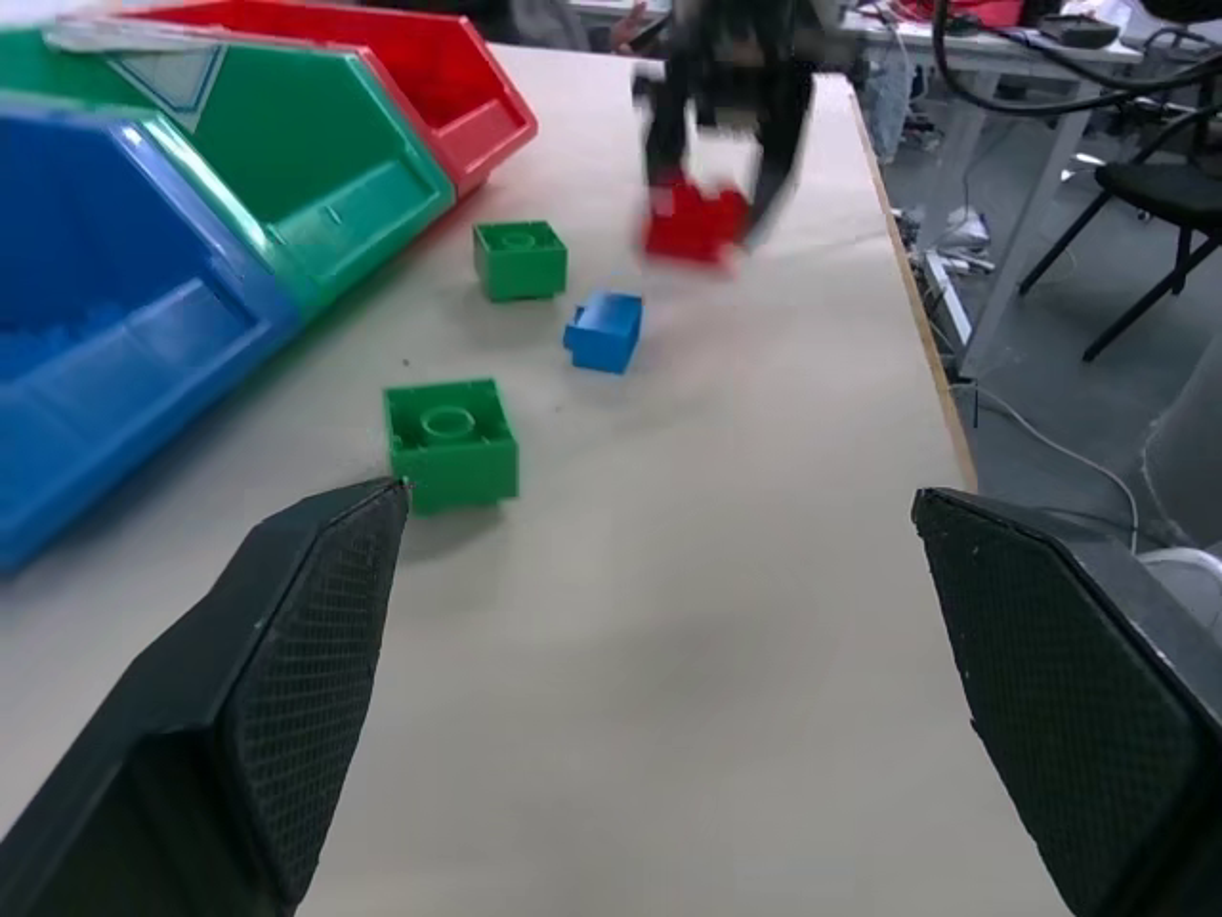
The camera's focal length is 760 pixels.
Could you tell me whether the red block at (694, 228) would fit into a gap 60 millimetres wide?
yes

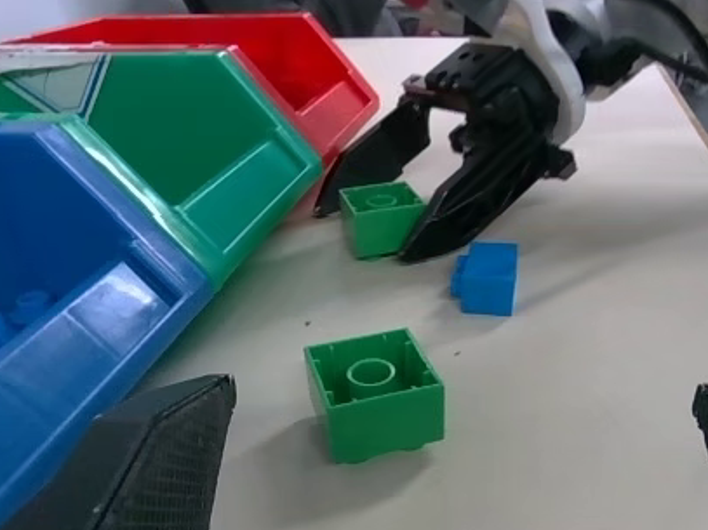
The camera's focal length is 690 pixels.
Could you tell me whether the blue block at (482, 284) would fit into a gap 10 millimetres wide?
no

